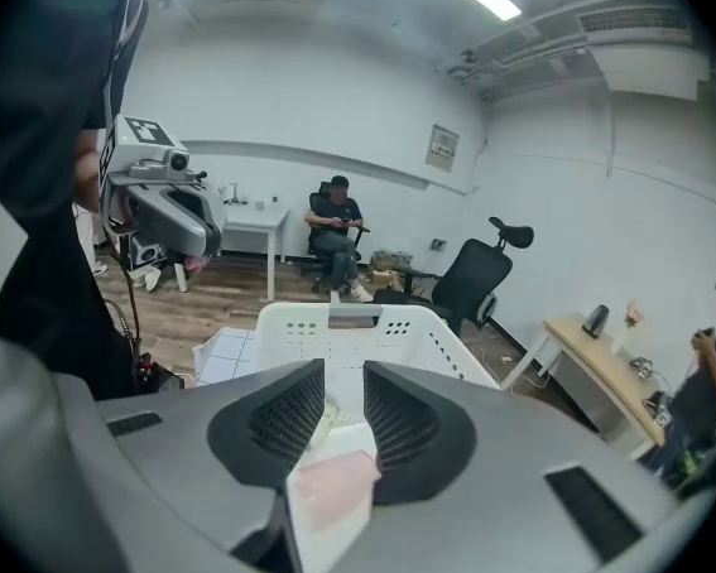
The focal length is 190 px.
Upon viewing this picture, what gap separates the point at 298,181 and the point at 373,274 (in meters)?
1.542

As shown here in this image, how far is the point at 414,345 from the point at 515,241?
1.059 m

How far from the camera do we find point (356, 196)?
7.619 ft

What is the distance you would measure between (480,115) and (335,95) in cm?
216.0

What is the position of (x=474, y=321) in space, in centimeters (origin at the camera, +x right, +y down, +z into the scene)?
(138.6, 42.9, 210.9)

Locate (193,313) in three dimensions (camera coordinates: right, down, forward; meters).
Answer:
(-1.437, 0.267, 1.350)

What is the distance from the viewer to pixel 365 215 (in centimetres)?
248.2

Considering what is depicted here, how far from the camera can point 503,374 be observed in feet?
4.942

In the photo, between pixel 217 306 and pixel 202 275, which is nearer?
pixel 217 306

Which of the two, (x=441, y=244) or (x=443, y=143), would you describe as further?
(x=441, y=244)

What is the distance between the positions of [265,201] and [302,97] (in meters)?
1.315

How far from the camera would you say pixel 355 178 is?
219.6cm

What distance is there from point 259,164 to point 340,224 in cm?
126.7

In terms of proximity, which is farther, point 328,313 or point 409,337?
point 409,337

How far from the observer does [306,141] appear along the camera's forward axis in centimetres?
178.4

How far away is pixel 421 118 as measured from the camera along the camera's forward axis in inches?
73.87

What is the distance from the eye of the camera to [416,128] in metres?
1.940

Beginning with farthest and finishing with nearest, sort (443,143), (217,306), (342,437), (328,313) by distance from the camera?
(443,143) → (217,306) → (342,437) → (328,313)

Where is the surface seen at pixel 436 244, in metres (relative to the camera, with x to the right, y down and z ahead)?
(1.274, -0.670, 2.946)

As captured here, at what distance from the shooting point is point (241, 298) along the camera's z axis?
5.609ft

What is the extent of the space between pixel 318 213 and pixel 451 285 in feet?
5.003

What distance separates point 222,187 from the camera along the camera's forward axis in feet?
5.751

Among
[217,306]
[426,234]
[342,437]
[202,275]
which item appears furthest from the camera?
[426,234]
